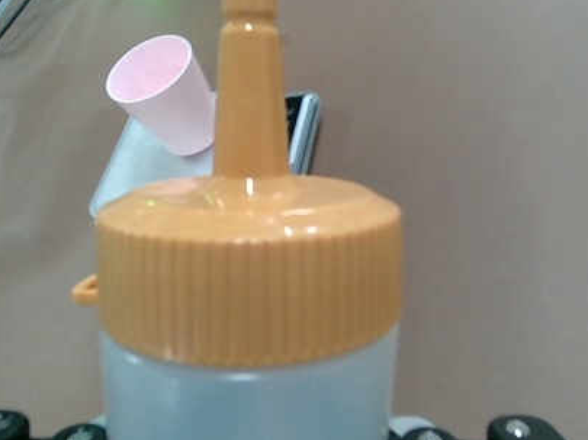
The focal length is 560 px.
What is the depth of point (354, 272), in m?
0.074
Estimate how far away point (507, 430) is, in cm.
10.3
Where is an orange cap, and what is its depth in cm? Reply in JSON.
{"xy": [254, 263], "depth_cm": 6.7}
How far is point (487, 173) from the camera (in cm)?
43.4
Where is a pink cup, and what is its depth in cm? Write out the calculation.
Location: (167, 106)
Edge pixels: (143, 123), (199, 67)
Size in pixels = √((199 - 143)² + (123 - 67)²) = 79 px
Physical size ≈ 6.5 cm
Depth = focal length × physical size / size in pixels = 560 × 6.5 / 79 = 46.1 cm
